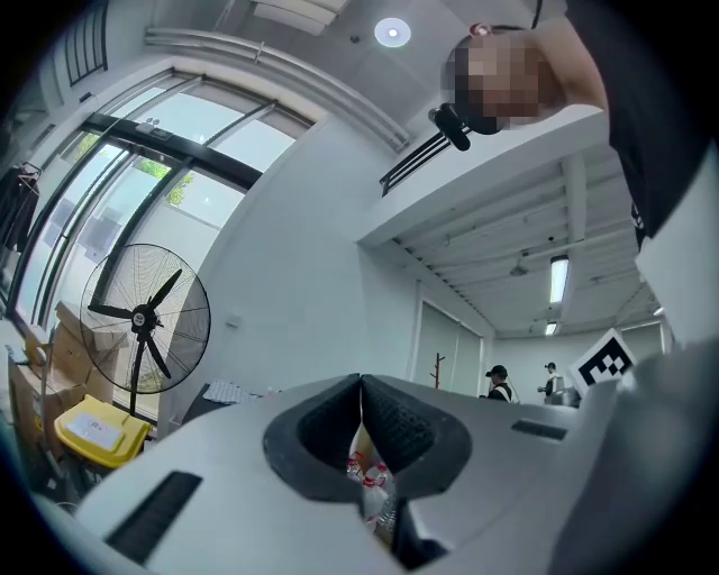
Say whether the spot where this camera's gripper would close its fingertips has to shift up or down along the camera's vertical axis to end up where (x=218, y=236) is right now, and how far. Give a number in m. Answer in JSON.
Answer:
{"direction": "up", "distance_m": 0.477}

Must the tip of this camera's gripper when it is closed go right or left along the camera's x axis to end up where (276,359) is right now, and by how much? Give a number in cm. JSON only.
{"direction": "left", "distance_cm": 68.6}

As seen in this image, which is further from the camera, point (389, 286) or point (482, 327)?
point (482, 327)

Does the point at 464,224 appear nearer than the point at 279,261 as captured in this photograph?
No

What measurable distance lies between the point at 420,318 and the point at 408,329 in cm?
33.6

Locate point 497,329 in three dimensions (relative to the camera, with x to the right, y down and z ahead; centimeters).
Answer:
(470.1, 142.7, 476.8)

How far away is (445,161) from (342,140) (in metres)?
1.877

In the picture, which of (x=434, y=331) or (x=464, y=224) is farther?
(x=434, y=331)

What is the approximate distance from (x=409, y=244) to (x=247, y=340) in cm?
211.1

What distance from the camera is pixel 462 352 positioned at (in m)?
3.431

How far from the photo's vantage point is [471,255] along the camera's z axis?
2.050 metres

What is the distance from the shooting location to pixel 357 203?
2053 mm

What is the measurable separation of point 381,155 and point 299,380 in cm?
357.7

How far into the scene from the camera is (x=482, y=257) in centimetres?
201.4

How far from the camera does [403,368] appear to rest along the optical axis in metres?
2.067

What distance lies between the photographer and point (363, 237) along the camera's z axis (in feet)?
5.963

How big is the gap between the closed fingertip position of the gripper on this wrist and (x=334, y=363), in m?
1.604

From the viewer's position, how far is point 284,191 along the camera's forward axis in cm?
152.1

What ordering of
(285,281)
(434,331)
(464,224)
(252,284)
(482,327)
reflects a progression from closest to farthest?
(252,284)
(285,281)
(464,224)
(434,331)
(482,327)

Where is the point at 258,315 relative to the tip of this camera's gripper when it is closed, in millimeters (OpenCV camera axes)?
(-815, 166, 1131)

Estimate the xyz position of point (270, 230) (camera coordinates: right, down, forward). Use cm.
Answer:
(-80.5, -51.8, 139.0)

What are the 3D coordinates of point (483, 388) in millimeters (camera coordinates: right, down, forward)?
(3995, 3226, 4258)

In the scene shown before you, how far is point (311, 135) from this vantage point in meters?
1.815

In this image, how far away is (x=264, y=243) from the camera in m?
1.349

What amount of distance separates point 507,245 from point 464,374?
10.750 ft

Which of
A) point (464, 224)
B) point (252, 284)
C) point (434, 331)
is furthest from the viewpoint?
point (434, 331)

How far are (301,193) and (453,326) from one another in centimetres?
354.9
